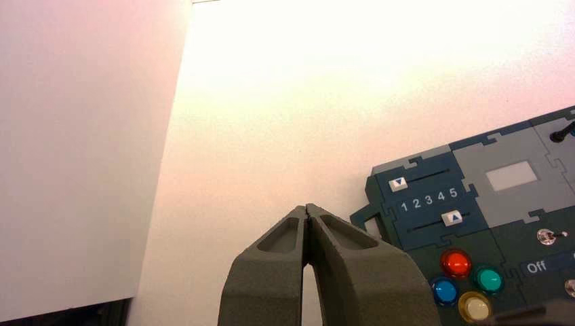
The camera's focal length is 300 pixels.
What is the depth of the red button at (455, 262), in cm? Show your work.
Actual size ≈ 3.1 cm
Edges: (455, 249), (455, 278)
Apparent size = 278 - 249 = 29 px
Depth = focal length × actual size / apparent size = 300 × 3.1 / 29 = 32.1 cm
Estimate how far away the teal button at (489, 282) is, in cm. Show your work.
Actual size ≈ 2.4 cm
Edges: (489, 269), (489, 292)
Apparent size = 292 - 269 = 23 px
Depth = focal length × actual size / apparent size = 300 × 2.4 / 23 = 31.3 cm
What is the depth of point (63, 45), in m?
0.368
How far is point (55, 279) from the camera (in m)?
0.356
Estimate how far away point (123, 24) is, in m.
0.465
